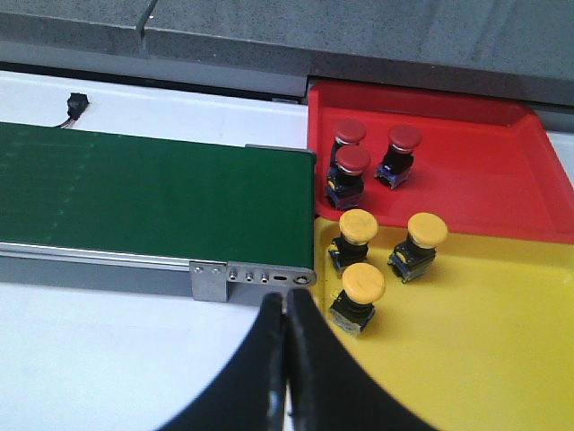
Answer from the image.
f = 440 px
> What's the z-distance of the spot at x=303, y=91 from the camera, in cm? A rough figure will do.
Somewhere near 64 centimetres.
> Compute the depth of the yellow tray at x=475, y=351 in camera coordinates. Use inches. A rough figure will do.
Somewhere near 17 inches.
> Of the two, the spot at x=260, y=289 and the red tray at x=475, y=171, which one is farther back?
I'd go with the red tray at x=475, y=171.
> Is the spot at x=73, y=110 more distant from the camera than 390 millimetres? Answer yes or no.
Yes
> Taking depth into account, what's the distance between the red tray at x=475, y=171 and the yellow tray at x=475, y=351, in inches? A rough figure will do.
About 10 inches.
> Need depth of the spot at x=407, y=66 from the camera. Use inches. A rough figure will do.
About 23 inches.
